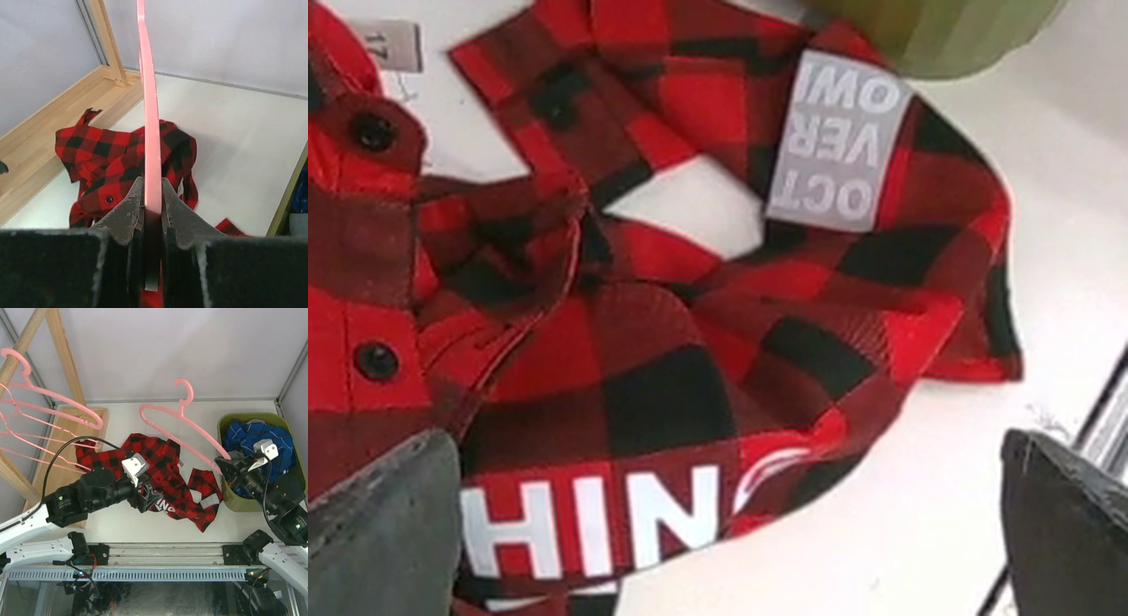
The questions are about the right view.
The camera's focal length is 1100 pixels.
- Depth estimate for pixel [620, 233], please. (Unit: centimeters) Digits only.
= 44.0
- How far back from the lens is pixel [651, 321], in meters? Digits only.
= 0.353
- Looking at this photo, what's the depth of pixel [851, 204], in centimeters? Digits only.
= 43.8
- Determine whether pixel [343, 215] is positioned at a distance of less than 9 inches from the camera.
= no
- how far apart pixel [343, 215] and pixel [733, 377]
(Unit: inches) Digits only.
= 4.9
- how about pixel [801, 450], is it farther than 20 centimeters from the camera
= yes
